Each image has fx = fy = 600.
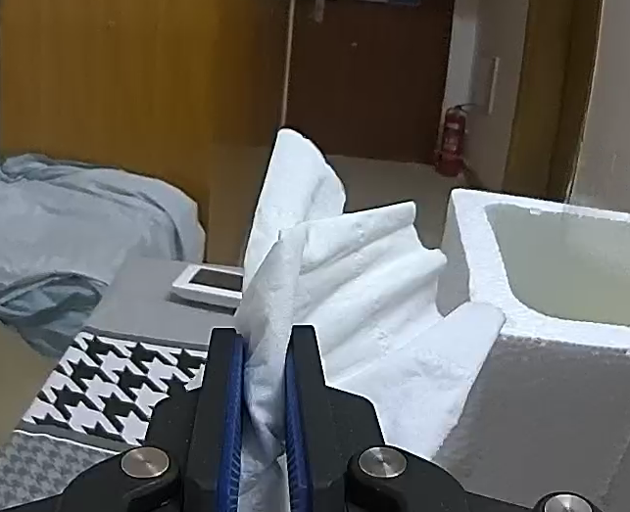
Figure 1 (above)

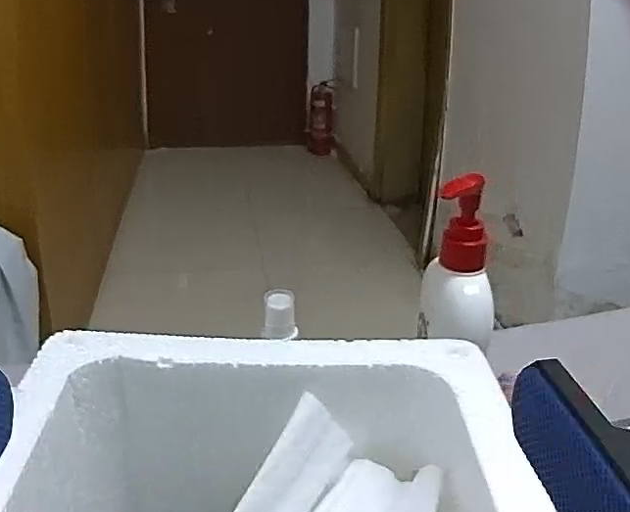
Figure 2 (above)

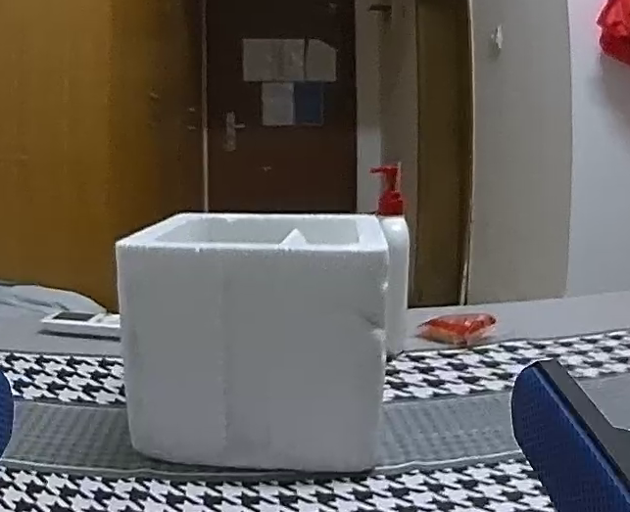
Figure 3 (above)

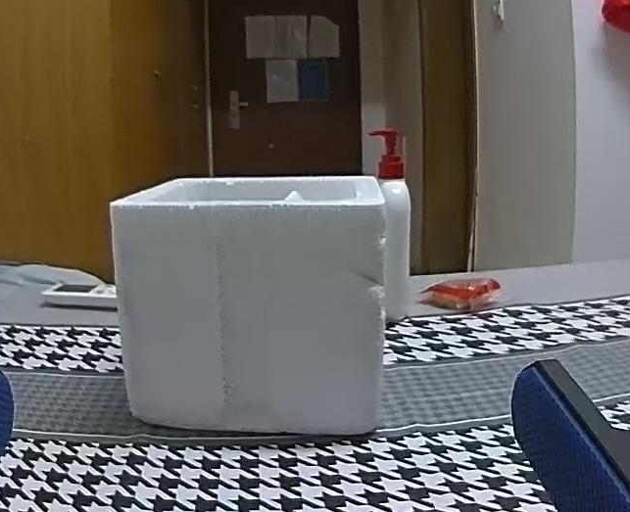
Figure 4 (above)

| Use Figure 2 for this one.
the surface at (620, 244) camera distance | 146.8 centimeters. |
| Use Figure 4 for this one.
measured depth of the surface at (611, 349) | 52.2 centimeters. |
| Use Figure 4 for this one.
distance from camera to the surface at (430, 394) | 46.5 centimeters. |
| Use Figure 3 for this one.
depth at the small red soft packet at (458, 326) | 66.7 centimeters. |
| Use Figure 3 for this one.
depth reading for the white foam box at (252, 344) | 38.7 centimeters. |
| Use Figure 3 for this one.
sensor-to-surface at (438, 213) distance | 313.9 centimeters. |
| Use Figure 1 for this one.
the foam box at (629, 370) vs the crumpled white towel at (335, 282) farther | The foam box. |
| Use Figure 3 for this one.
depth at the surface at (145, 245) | 37.8 centimeters. |
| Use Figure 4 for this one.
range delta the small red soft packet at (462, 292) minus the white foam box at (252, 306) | 27.5 centimeters. |
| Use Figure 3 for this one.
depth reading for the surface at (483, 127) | 223.0 centimeters. |
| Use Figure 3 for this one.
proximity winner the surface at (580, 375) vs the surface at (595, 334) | The surface at (580, 375). |
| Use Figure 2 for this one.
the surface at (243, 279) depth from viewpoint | 223.8 centimeters. |
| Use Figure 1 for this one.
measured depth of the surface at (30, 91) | 137.8 centimeters. |
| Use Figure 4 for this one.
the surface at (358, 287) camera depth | 38.2 centimeters. |
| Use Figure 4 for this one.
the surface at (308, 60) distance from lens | 398.8 centimeters. |
